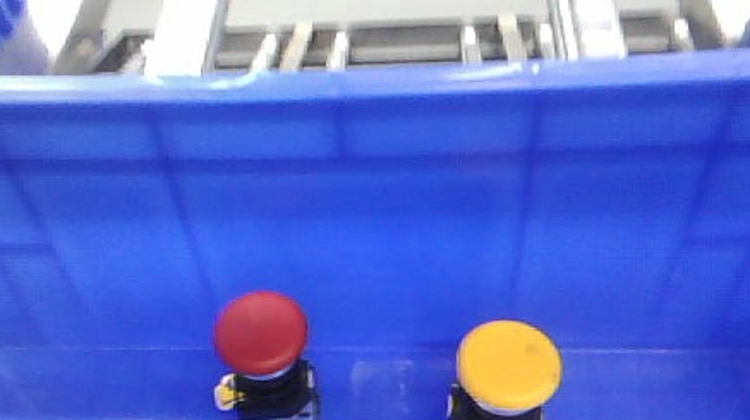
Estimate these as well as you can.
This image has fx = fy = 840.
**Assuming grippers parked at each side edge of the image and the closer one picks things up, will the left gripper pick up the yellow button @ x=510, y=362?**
no

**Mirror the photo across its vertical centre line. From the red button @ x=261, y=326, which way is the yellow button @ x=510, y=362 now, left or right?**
left

